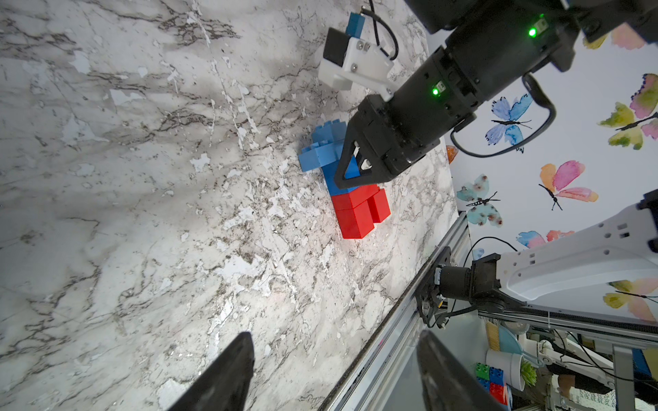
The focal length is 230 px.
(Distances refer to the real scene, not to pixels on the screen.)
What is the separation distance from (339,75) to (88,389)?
29.1cm

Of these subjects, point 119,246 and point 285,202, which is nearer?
point 119,246

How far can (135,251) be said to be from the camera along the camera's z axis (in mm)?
161

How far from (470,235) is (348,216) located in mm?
647

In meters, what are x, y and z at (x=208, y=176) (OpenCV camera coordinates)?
(-0.105, -0.027, 0.198)

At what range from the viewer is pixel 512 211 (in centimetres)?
67.4

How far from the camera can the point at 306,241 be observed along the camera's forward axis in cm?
27.0

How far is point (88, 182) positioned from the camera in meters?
0.15

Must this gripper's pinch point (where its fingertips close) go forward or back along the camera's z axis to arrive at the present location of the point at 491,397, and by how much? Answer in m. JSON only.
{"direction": "back", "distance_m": 0.039}

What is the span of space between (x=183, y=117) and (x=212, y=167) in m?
0.04

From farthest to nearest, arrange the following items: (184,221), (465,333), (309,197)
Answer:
1. (465,333)
2. (309,197)
3. (184,221)

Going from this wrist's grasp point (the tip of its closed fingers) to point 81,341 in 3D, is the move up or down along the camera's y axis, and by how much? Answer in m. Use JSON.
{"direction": "down", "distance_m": 0.024}

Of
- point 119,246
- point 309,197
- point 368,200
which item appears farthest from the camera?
point 368,200

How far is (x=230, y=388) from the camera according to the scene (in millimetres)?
74

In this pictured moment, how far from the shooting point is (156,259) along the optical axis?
0.553ft

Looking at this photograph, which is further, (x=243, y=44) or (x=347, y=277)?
(x=347, y=277)

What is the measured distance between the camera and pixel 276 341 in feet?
0.77

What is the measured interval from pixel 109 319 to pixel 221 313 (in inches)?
2.85

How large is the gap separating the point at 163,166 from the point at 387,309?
353mm

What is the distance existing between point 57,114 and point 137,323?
0.437ft

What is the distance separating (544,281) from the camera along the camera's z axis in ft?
1.03

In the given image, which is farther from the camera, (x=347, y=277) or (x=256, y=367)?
(x=347, y=277)

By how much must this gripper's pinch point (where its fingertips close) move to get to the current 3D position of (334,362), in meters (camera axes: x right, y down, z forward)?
(0.004, 0.129, 0.193)

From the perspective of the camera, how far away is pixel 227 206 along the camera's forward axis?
20.7 centimetres

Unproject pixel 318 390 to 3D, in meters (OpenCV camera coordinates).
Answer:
(-0.015, 0.197, 0.267)

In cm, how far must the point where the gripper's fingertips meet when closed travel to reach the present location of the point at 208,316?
14.3

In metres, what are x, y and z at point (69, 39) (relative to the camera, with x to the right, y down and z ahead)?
(-0.165, -0.101, 0.145)
